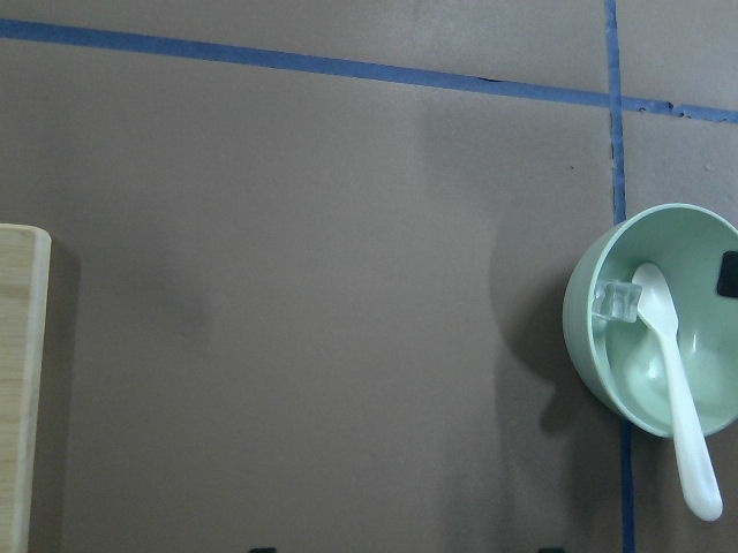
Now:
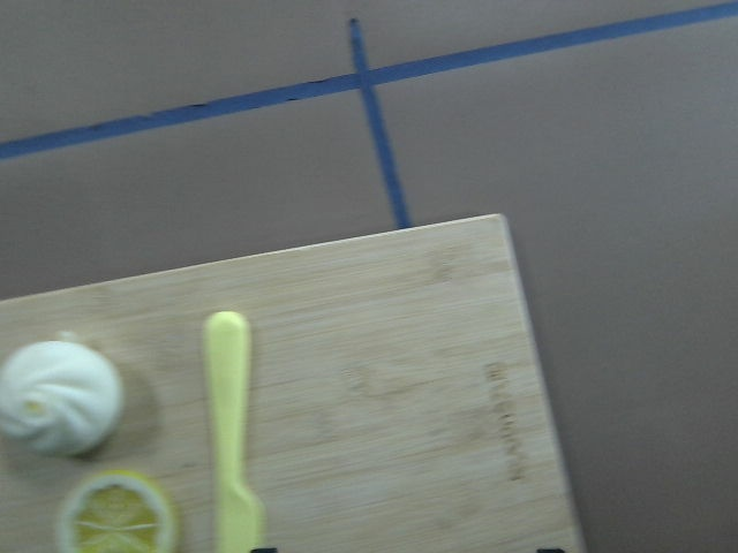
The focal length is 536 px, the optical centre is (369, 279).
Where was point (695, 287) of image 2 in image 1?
[282, 369]
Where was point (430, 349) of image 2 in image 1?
out of view
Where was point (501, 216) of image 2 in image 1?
[40, 231]
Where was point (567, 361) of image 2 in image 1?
[92, 424]
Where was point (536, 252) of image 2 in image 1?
[92, 286]
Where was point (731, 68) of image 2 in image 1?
[396, 140]
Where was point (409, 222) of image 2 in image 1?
out of view
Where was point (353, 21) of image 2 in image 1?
out of view
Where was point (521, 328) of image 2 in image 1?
[19, 374]
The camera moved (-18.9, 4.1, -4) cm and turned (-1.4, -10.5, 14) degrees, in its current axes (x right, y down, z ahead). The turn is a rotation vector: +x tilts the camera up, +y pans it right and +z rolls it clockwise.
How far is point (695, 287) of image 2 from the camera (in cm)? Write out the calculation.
Same point in image 1: (282, 369)
Lens distortion: small
Without the rotation = (282, 369) rotated by (1.4, 10.5, -14) degrees = (403, 361)
Shift in x = 403 - 695 = -292 px
Pixels from centre = 403 - 369 = 34 px
Depth = (focal length × move right - pixels from centre × move ahead) / shift = (536 × (-18.9) - 34 × (-4)) / (-292) = (-10130.4 - (-136)) / (-292) = -9994.4 / (-292) = 34.2 cm
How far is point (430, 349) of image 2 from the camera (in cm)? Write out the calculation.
Same point in image 1: out of view, so can't triangulate
Depth ≈ 30.8 cm
